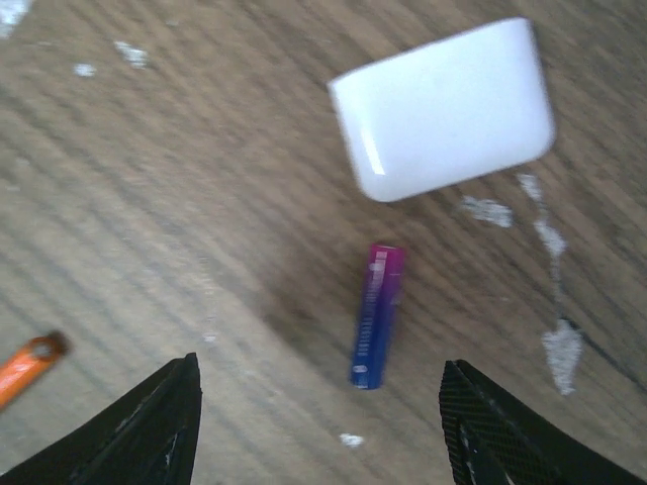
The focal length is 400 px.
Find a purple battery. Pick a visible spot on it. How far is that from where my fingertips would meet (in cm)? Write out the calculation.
Where the fingertips would meet: at (328, 384), depth ~ 9.5 cm
Purple battery: at (377, 315), depth ~ 11.5 cm
Ahead = object depth - fingertip depth = 11.5 - 9.5 = 2.0 cm
Right of the fingertips ~ 1.5 cm
Down from the fingertips ~ -1.3 cm
Distance = sqrt(ahead**2 + right**2 + down**2) = sqrt(2.0**2 + 1.5**2 + (-1.3)**2) = 2.8 cm
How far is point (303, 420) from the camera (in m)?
0.130
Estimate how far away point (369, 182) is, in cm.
10.9
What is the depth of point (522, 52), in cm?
10.0
